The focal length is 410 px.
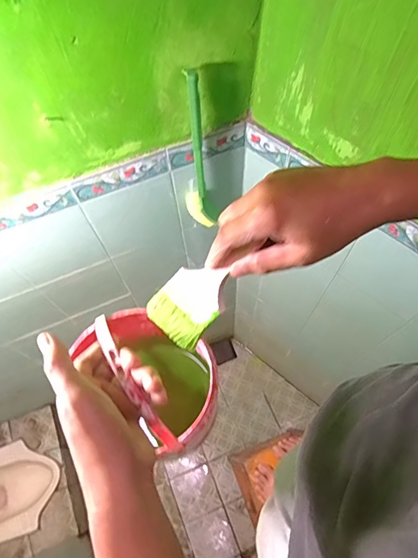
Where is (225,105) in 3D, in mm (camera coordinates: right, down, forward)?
(32, -341, 795)

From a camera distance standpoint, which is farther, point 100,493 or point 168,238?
point 168,238

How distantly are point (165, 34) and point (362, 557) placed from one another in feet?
2.203

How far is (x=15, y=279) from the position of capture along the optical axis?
1.015 meters

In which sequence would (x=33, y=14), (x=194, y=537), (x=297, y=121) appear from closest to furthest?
1. (x=33, y=14)
2. (x=297, y=121)
3. (x=194, y=537)

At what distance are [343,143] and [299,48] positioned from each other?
172 mm

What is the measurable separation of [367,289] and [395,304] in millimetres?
75

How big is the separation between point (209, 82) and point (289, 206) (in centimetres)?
52.9

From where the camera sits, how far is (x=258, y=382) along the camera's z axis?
2159mm

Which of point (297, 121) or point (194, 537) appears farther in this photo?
point (194, 537)

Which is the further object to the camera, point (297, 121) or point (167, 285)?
point (297, 121)

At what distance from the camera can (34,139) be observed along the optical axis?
2.290ft

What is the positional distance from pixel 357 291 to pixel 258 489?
672 millimetres

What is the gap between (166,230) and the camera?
110.0cm

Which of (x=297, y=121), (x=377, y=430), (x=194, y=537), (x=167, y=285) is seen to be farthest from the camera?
(x=194, y=537)

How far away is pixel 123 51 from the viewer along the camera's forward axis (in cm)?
61.3

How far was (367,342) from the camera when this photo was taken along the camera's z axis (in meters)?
1.149

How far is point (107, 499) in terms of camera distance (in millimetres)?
283

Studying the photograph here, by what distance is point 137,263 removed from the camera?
1.153 meters

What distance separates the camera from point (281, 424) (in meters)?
2.079

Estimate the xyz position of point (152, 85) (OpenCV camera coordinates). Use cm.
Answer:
(-9.5, -32.8, 68.8)

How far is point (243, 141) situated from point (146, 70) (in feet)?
0.933

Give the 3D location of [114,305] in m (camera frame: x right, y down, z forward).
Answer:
(-0.302, 0.086, 1.314)
